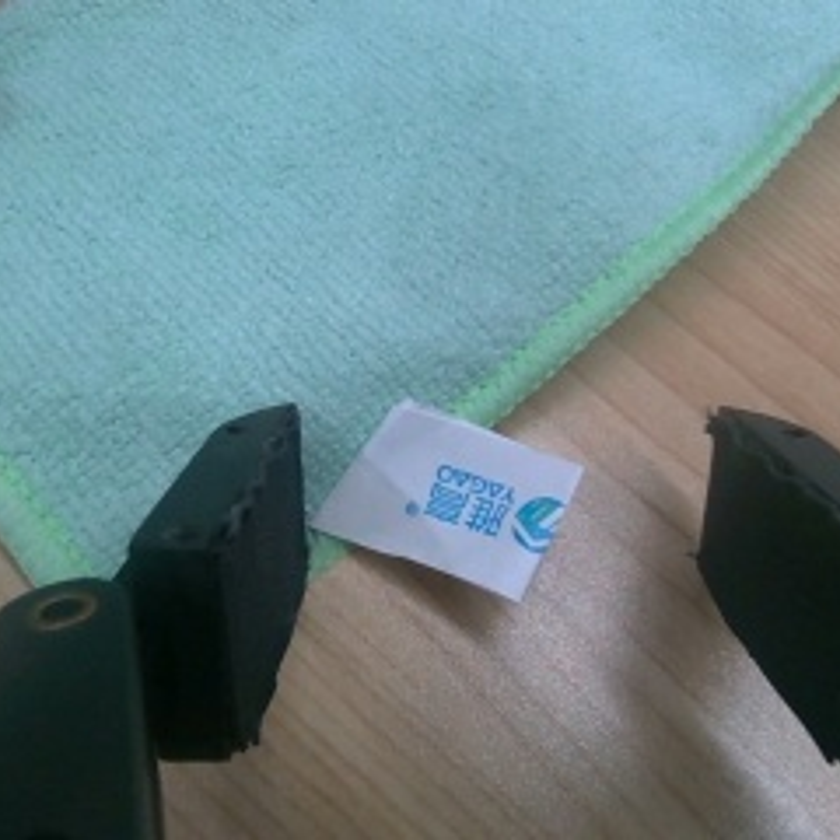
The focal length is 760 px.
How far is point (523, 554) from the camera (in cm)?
10.4
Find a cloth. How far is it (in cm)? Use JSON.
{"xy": [243, 204], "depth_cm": 11.7}
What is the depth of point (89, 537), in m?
0.092
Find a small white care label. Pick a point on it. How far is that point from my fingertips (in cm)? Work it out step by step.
Where the fingertips would meet: pixel (499, 463), depth ≈ 11.2 cm
Small white care label: pixel (449, 498), depth ≈ 10.7 cm
Forward = object depth − fingertip depth = 10.7 − 11.2 = -0.5 cm
Right of the fingertips ≈ -0.7 cm
Down from the fingertips ≈ 0.5 cm
Distance = √(forward² + right² + down²) = √((-0.5)² + (-0.7)² + 0.5²) = 1.0 cm
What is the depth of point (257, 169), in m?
0.121
